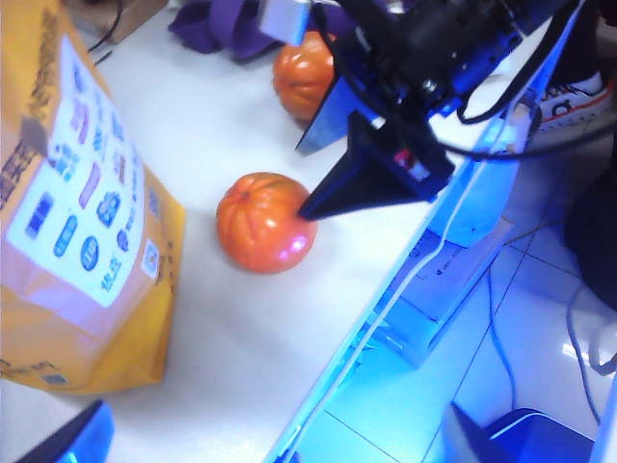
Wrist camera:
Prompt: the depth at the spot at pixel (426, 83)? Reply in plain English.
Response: The range from the camera to the spot at pixel (426, 83) is 24.0 cm.

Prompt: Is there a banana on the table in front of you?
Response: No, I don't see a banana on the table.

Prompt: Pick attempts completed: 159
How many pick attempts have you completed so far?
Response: 159 pick attempts.

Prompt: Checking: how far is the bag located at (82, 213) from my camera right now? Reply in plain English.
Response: The depth of the bag located at (82, 213) is 20.6 cm.

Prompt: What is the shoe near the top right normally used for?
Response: It is worn on the foot to protect it while walking.

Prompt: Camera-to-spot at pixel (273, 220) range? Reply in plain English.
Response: The image puts the spot at pixel (273, 220) at a depth of 30.1 cm.

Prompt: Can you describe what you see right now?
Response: I see a white table with two round orange-red objects that look like tomatoes or persimmons, a yellow-brown paper package with a white label, and a dark robotic gripper, with cables and a tiled floor off to the side.

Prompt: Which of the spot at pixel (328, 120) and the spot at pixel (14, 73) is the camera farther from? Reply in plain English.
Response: As for the spot at pixel (328, 120) and the spot at pixel (14, 73), the farther away is the spot at pixel (328, 120).

